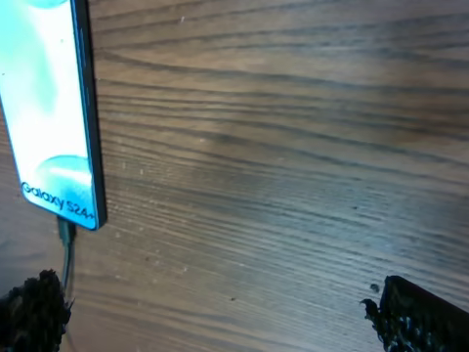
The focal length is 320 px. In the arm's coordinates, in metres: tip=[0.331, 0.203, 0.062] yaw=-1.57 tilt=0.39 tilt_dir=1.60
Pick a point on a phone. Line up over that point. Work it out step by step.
Phone: pixel (37, 35)
Spot straight below the gripper: (284, 189)
Gap right in the picture ≈ -0.136 m
Gap up in the picture ≈ 0.067 m
Picture right, in the arm's axes = (cos(yaw), sin(yaw)) = (cos(-1.57), sin(-1.57)) = (0.001, -1.000)
Picture up, in the arm's axes = (-sin(yaw), cos(yaw)) = (1.000, 0.001)
Move = gap right * picture right + gap up * picture up = -0.136 * (0.001, -1.000) + 0.067 * (1.000, 0.001) = (0.067, 0.136) m
Goal = tip + move = (0.331, 0.203) + (0.067, 0.136) = (0.398, 0.339) m
Distance to move = sqrt(0.067^2 + 0.136^2) = 0.152 m
Lined up already (within 0.02 m)? 0.152 >= 0.02, so no
